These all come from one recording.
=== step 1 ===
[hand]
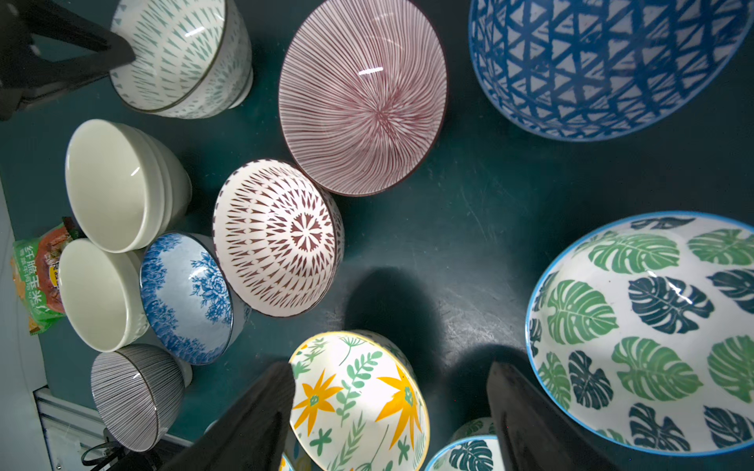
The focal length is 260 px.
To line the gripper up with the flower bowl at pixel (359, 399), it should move 2.0 cm left and 15.6 cm down.
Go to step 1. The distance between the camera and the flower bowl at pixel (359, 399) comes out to 25.0 cm.
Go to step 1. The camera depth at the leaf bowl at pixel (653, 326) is 17.8 cm.
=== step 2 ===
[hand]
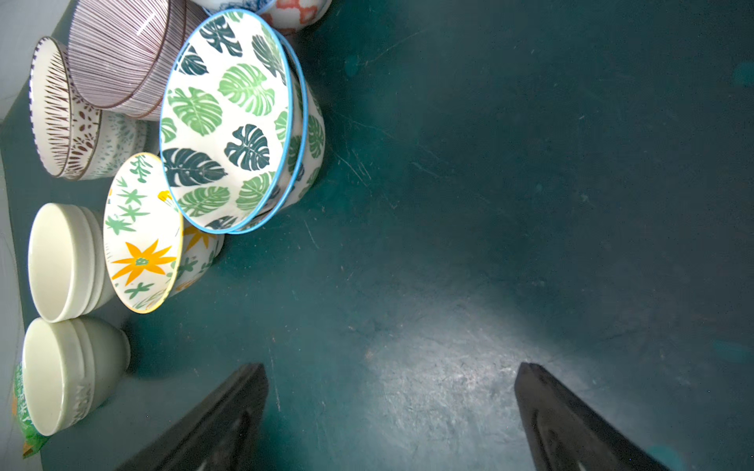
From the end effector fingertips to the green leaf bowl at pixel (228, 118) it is 21.6 cm.
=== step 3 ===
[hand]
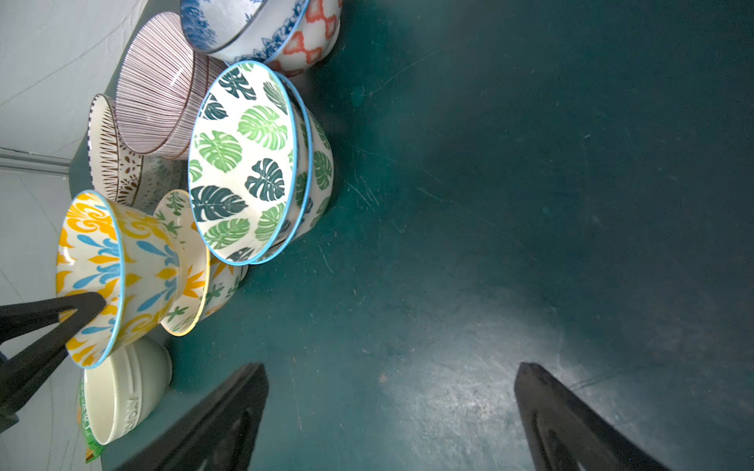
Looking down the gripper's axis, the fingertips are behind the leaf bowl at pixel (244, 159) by 17.0 cm.
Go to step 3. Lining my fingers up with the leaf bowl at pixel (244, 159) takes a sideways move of 12.0 cm left.
